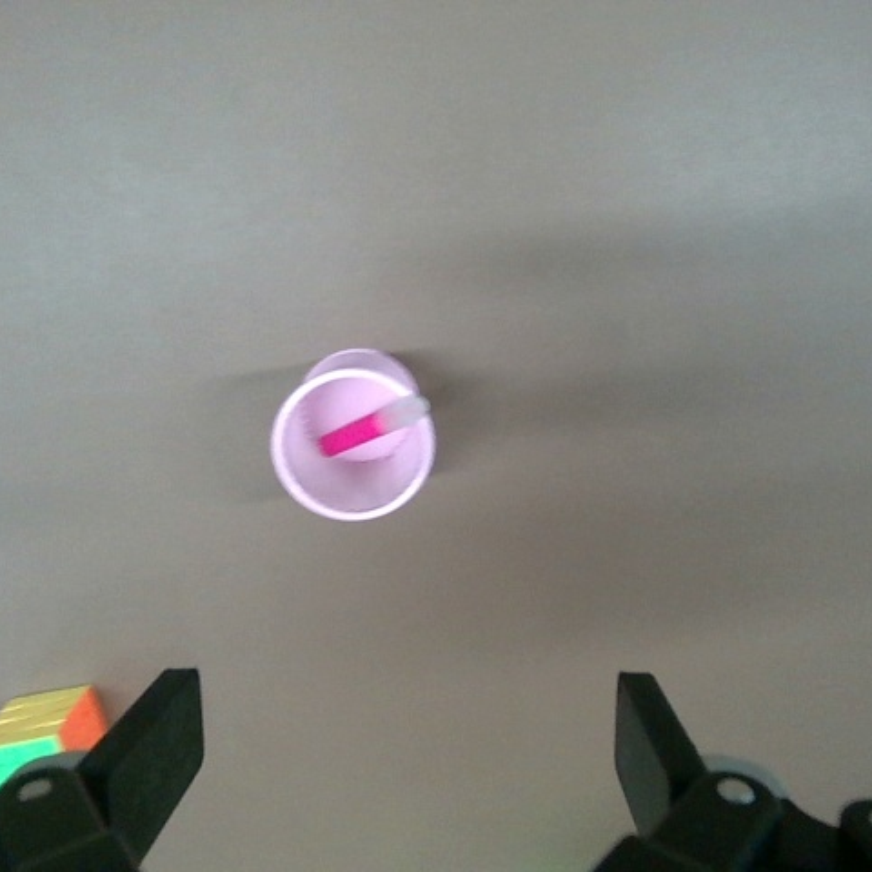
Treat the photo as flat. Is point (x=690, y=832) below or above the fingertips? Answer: Point (x=690, y=832) appears below the fingertips in the photo.
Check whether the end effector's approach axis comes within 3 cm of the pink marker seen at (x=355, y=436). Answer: no
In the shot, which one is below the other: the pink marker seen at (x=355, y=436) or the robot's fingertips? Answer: In the shot, the robot's fingertips are below the pink marker seen at (x=355, y=436).
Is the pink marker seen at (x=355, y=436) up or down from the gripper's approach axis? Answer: In the tool frame, pointing straight at the pink marker seen at (x=355, y=436) requires the gripper to move up.
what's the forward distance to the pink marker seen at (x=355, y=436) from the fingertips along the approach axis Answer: The gripper's remaining advance to be level with the pink marker seen at (x=355, y=436) is 284 mm.
